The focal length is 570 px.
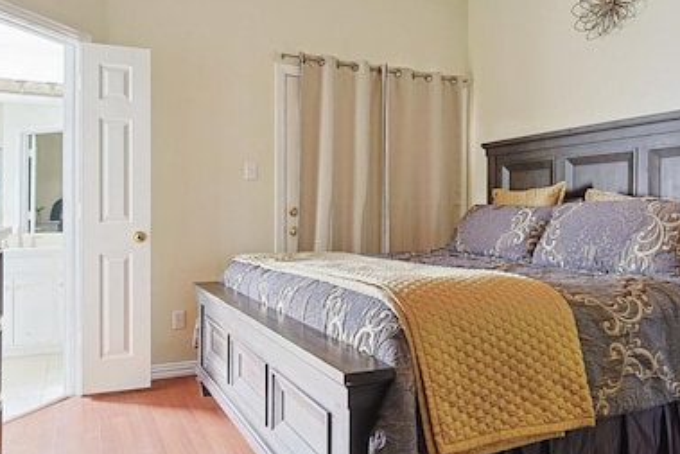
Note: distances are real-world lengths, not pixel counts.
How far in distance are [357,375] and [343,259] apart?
142 cm

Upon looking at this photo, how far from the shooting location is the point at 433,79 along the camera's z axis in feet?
13.7

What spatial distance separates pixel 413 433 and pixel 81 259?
2.36 meters

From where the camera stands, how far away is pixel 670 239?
2288 millimetres

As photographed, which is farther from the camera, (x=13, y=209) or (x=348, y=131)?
(x=13, y=209)

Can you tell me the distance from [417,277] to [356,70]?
2355 mm

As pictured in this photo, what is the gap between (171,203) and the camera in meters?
3.49

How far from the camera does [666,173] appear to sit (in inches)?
113

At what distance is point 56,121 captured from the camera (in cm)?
486

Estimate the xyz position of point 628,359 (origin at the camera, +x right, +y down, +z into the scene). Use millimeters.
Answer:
(980, 448, 1917)

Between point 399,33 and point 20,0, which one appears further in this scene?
point 399,33

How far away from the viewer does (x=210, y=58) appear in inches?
141

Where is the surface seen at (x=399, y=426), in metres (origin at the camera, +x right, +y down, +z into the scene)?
(0.16, 0.52, 1.51)

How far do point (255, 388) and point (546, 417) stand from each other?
1151mm

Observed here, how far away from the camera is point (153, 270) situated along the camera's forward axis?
137 inches

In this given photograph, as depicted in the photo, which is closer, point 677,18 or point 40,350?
point 677,18

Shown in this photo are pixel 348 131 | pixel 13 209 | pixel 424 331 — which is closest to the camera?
pixel 424 331

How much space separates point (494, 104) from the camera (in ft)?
13.6

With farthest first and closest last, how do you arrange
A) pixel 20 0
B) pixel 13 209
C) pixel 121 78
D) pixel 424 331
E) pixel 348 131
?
pixel 13 209
pixel 348 131
pixel 121 78
pixel 20 0
pixel 424 331

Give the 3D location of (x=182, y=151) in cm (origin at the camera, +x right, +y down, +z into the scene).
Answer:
(-97, -47, 352)

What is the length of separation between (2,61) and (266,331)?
3.85 metres

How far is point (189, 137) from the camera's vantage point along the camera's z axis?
3.53 metres

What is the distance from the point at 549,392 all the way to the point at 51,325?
12.3 ft
